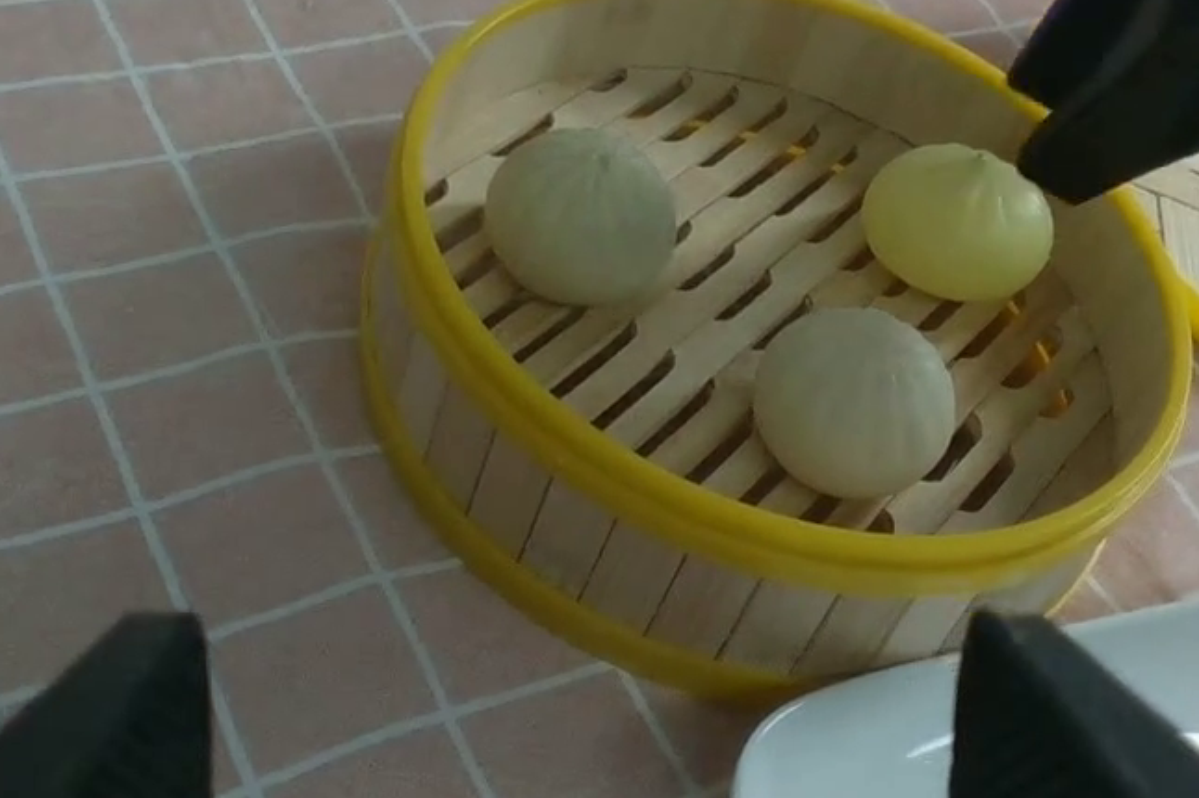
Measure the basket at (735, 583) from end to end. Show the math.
Actual span ≈ 19.8 cm
Endpoints: (383, 208), (1154, 483)
Apparent span = √((1154 − 383)² + (483 − 208)²) = 819 px
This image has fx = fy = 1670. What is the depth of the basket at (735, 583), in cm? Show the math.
Depth = focal length × actual span / apparent span = 1670 × 19.8 / 819 = 40.4 cm
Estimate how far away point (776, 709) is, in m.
0.383
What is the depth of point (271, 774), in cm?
36.8
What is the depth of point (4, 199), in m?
0.467
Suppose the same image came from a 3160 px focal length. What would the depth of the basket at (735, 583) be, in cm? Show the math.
Depth = focal length × actual span / apparent span = 3160 × 19.8 / 819 = 76.4 cm
